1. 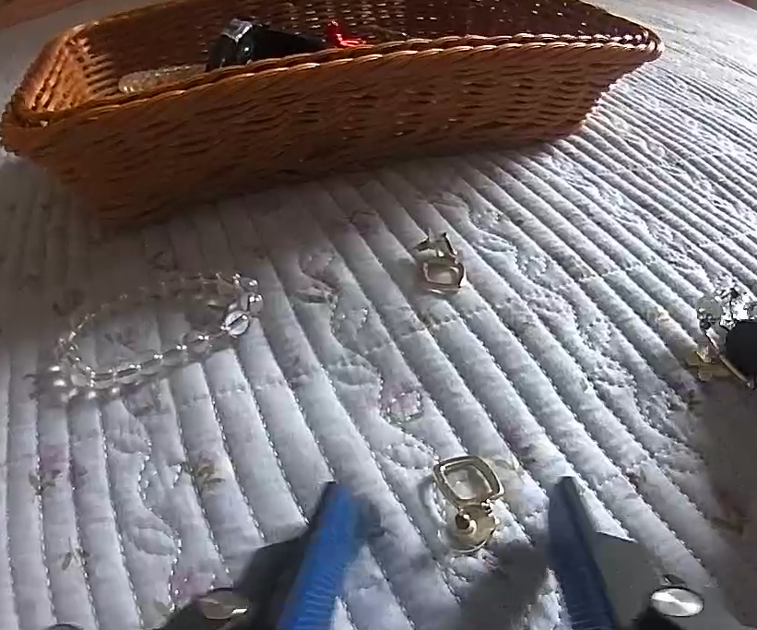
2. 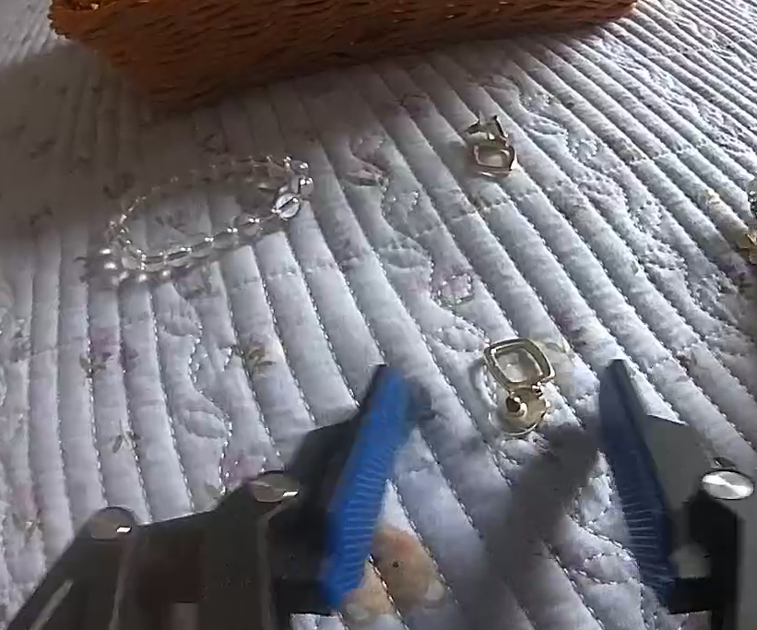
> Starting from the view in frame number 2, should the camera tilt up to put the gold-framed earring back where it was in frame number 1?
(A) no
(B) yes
(B)
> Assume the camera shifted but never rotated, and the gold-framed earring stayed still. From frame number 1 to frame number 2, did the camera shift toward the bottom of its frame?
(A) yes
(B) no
(A)
